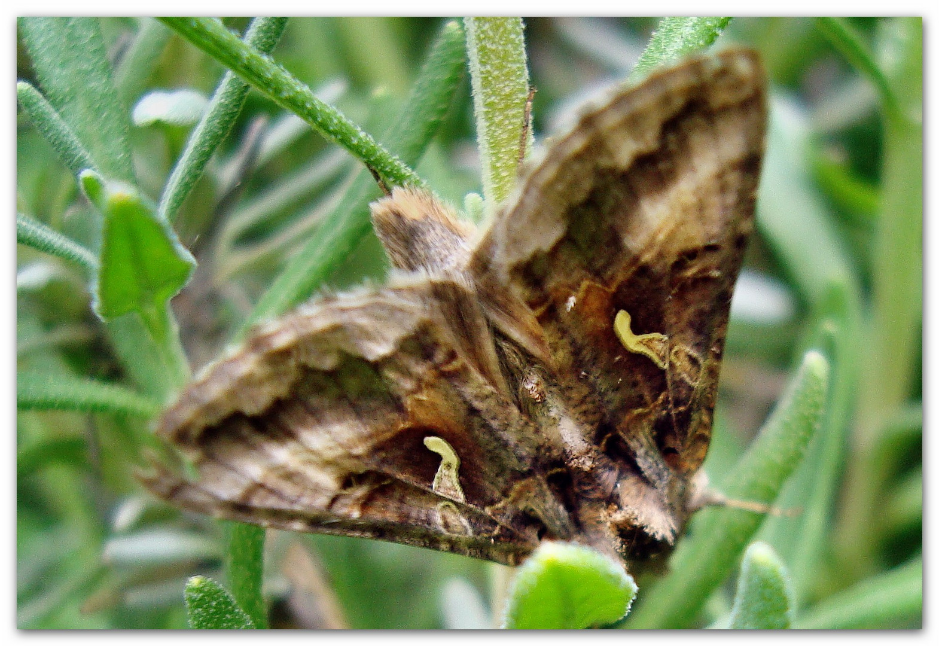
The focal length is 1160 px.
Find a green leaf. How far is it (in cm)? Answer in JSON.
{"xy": [362, 188], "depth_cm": 4.8}
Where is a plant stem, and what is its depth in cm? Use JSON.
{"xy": [889, 299], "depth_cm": 6.2}
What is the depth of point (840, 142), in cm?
7.3
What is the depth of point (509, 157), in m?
0.045
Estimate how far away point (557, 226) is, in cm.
4.1
